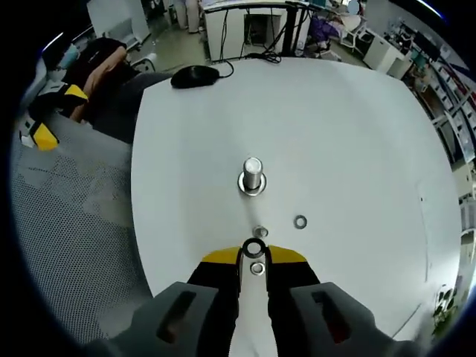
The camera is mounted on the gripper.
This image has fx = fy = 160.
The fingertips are 6.8 cm off the table.
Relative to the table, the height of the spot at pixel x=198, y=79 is 1.9 cm.
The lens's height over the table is 20.6 cm.
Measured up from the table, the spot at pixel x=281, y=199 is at 0.0 cm.
